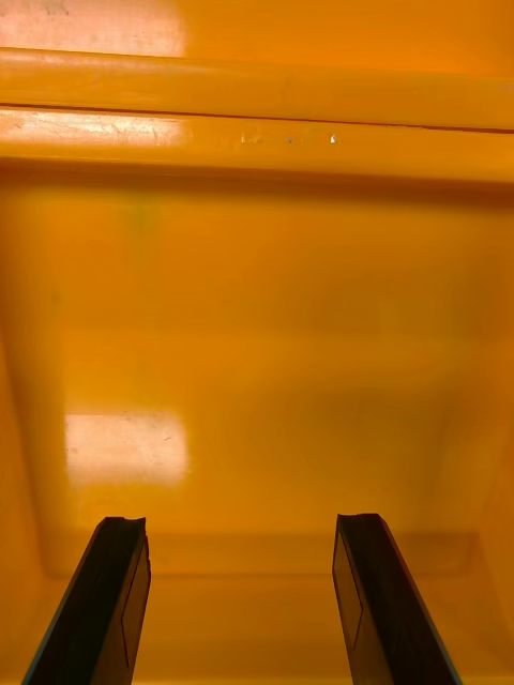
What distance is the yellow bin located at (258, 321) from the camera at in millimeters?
Roughly 227 mm.

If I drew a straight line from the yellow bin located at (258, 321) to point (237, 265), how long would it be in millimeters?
Roughly 32 mm.

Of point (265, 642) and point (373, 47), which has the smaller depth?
Point (373, 47).

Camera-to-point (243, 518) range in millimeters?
Roughly 277 mm.

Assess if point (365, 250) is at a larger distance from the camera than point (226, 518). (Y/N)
N.

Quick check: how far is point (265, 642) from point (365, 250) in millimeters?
Roughly 246 mm.

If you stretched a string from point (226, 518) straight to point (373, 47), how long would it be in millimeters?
Roughly 274 mm.

